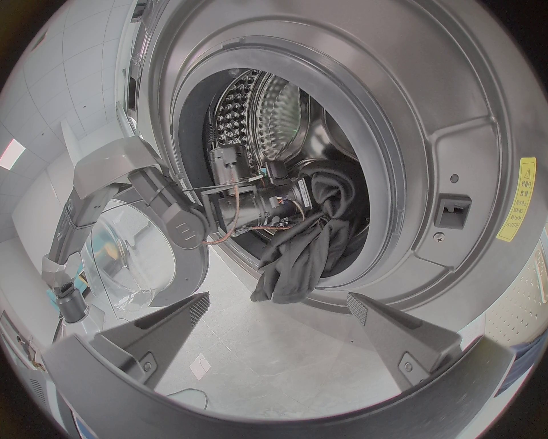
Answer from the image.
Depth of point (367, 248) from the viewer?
11 cm
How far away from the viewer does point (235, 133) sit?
43 cm
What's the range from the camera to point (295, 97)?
31 cm
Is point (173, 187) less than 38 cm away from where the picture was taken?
yes
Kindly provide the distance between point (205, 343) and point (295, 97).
90 cm
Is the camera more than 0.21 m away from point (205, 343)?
yes
